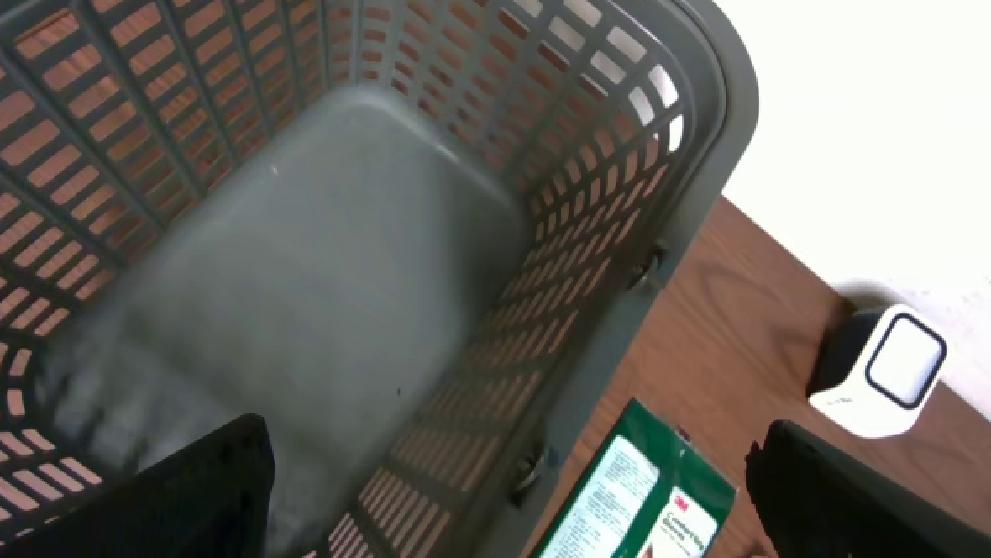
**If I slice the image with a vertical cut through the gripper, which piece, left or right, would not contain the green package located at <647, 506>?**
Left

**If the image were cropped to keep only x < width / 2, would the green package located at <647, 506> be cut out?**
Yes

